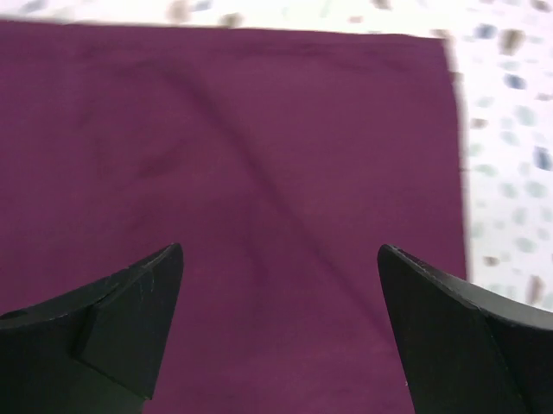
Q: lateral offset of the cloth @ [265, 150] from the end effector's fingertips. Measure in cm. Tell me briefly.
Maybe 1.2 centimetres left.

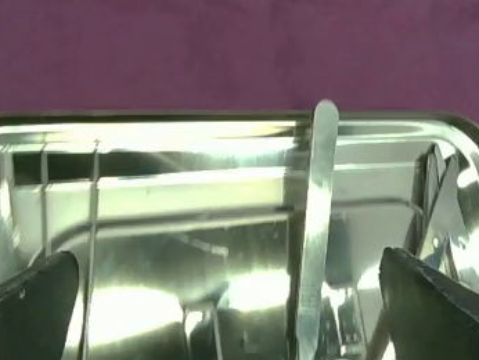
Q: lateral offset of the tray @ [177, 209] from the end effector's fingertips. Measure in cm. Tell me briefly.
Maybe 2.1 centimetres left.

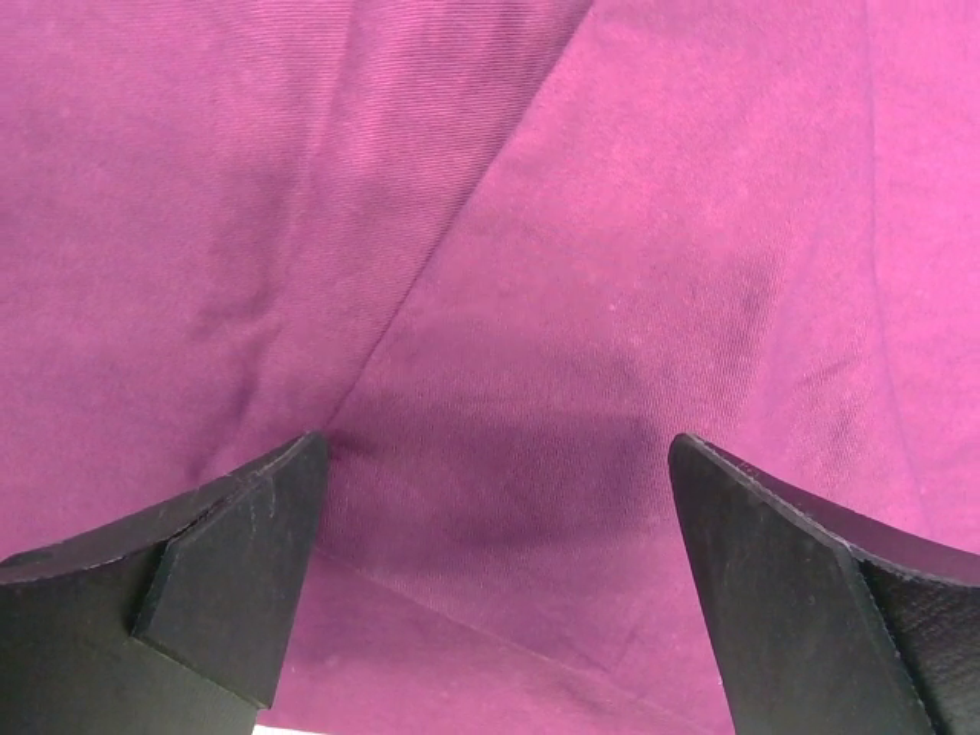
Q: lateral offset of the cloth @ [506, 244] from the end effector's fingertips. Measure in cm. Tell me briefly.
Maybe 0.2 centimetres right.

